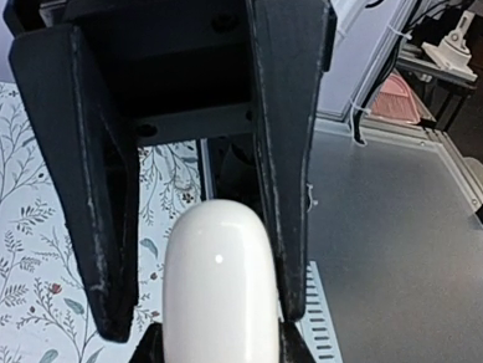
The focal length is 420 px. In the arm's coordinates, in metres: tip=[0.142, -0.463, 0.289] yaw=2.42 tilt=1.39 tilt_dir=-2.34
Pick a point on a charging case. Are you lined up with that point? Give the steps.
Charging case: at (221, 318)
Where the gripper would land if it went straight down: (221, 340)
Offset right in the picture ≈ -0.008 m
Offset up in the picture ≈ -0.009 m (measured in the arm's xy plane; from this camera angle, the point appears above the landing spot)
Picture right, in the arm's axes = (cos(yaw), sin(yaw)) = (cos(2.42), sin(2.42)) = (-0.751, 0.661)
Picture up, in the arm's axes = (-sin(yaw), cos(yaw)) = (-0.661, -0.751)
Move = offset right · picture right + offset up · picture up = -0.008 · (-0.751, 0.661) + (-0.009) · (-0.661, -0.751) = (0.012, 0.001) m
Target = tip + move = (0.142, -0.463) + (0.012, 0.001) = (0.154, -0.462) m
Length of the move = √(0.012² + 0.001²) = 0.012 m
Lined up (within 0.02 m)? 0.012 < 0.02, so yes
